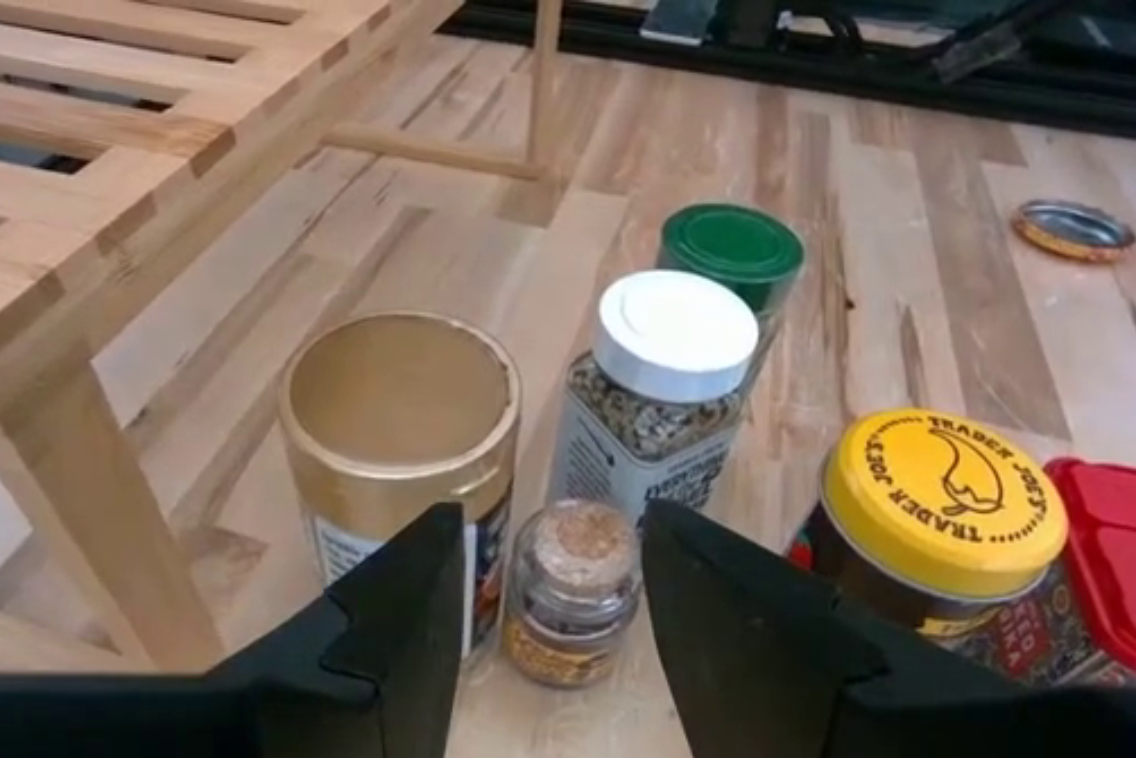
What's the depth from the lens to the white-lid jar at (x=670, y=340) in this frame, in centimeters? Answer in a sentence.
Seen from the camera, the white-lid jar at (x=670, y=340) lies at a depth of 20.5cm.
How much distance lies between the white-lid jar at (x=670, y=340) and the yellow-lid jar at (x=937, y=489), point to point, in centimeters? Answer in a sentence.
The 3D distance between the white-lid jar at (x=670, y=340) and the yellow-lid jar at (x=937, y=489) comes to 7.5cm.
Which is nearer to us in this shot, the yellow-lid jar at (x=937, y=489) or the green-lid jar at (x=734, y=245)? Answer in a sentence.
In the comparison between the yellow-lid jar at (x=937, y=489) and the green-lid jar at (x=734, y=245), the closer to the camera is the yellow-lid jar.
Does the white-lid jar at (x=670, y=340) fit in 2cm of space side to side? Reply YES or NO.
NO
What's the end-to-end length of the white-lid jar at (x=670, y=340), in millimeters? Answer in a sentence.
Taking its longest dimension, the white-lid jar at (x=670, y=340) measures about 77mm.
